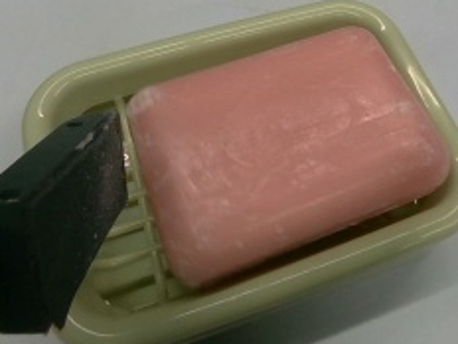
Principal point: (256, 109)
Can you work out the 3D position of the pink soap bar relative to the camera? Please use x right, y down, z forward and give the numbers in millimeters.
(8, 9, 110)
